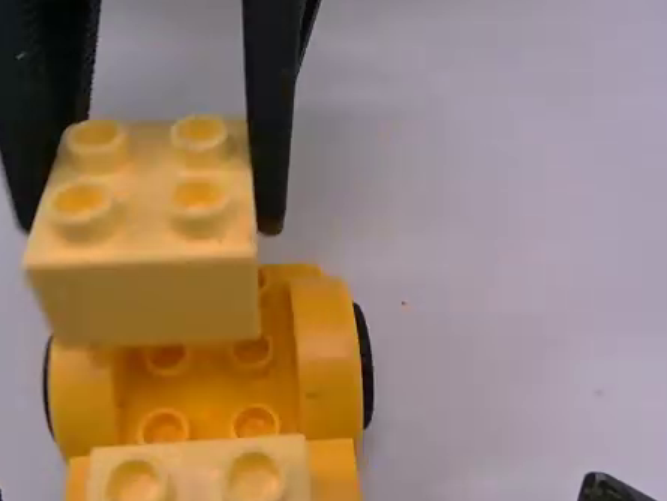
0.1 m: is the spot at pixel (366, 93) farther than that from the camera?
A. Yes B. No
A.
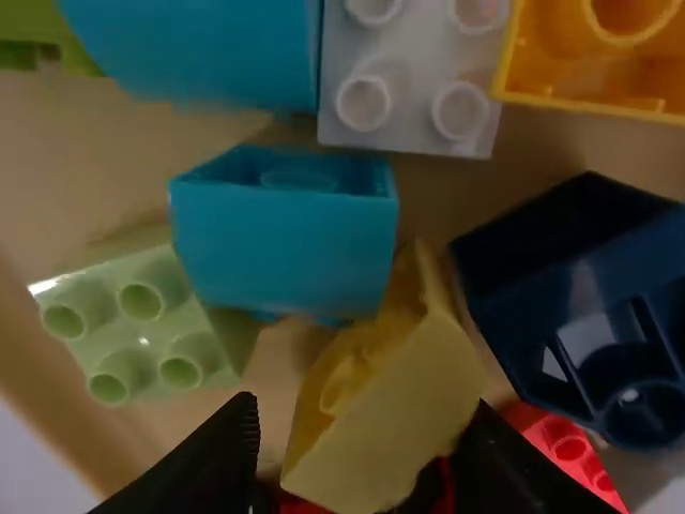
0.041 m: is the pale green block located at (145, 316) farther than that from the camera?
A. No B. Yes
B.
